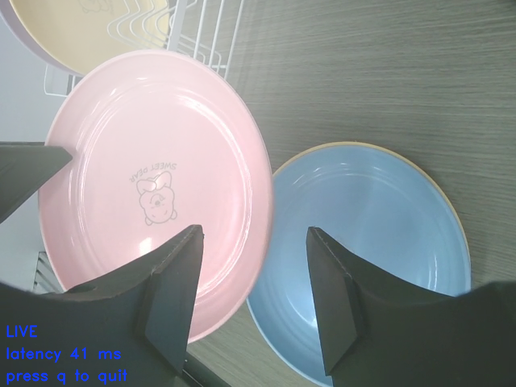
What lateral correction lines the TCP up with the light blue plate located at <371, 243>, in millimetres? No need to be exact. 98mm right
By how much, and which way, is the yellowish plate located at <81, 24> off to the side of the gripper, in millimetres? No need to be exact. 227mm left
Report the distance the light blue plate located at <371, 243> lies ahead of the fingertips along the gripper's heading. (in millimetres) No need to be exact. 58mm
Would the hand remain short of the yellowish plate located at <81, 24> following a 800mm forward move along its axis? No
